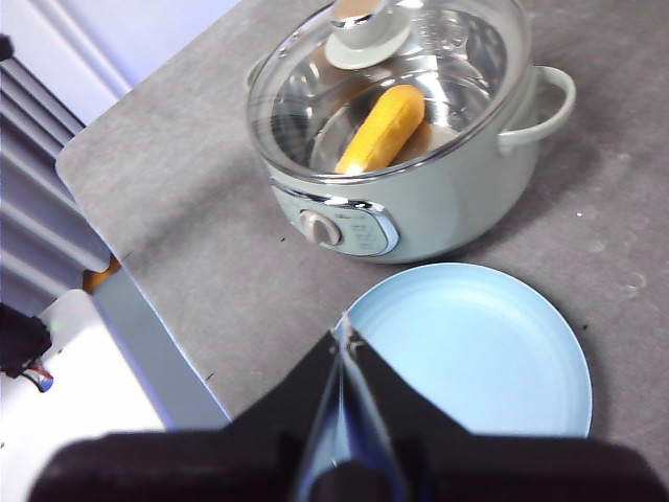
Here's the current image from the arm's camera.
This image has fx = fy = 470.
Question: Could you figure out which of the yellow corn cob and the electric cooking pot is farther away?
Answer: the yellow corn cob

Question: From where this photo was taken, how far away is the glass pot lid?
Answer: about 46.3cm

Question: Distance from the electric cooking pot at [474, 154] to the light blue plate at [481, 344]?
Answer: about 14.9cm

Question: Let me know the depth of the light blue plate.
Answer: about 37.4cm

